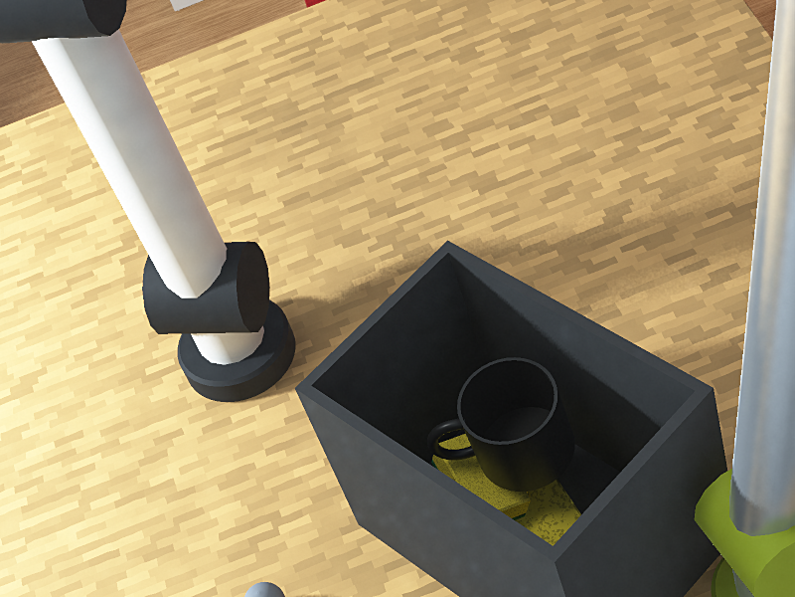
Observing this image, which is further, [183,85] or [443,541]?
[183,85]

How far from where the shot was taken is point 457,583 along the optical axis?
1.59 meters

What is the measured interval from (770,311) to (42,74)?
2.33 m

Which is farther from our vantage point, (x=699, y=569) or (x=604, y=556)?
(x=699, y=569)

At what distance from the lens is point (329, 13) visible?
2198mm

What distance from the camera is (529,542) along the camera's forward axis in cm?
137.4

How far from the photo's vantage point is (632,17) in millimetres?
2061

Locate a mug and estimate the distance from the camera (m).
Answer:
(510, 415), 1.627 m

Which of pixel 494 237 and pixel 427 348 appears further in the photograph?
pixel 494 237

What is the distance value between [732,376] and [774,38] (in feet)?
2.14

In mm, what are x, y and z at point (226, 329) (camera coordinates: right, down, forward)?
(-171, 31, 1756)

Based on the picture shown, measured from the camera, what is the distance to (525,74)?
204.2 centimetres

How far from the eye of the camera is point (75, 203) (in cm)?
208.4

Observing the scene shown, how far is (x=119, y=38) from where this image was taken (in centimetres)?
151.9

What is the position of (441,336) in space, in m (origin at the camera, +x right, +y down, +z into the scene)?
(0.041, 0.036, 1.640)

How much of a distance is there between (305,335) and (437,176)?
0.817 ft

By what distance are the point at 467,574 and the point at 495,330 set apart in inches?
9.15

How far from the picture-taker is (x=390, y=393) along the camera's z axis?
1.62 m
